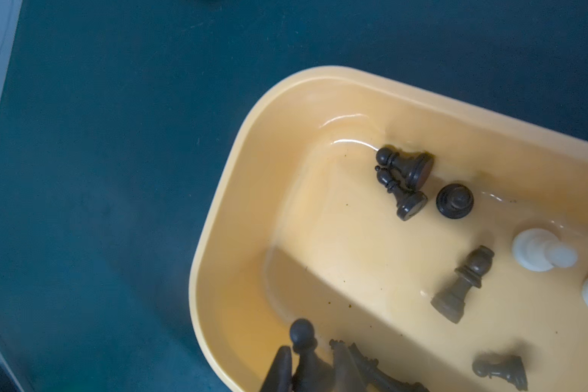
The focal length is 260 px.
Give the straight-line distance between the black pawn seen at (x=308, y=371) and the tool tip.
9 mm, roughly.

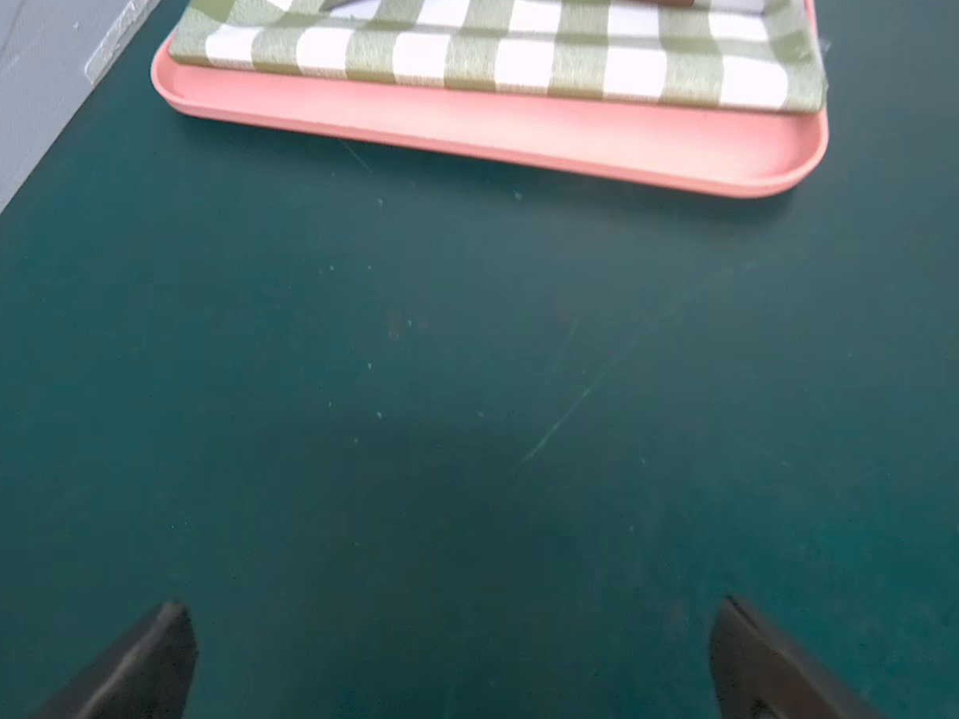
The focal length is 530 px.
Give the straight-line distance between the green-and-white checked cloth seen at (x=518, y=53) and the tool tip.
209 mm, roughly.

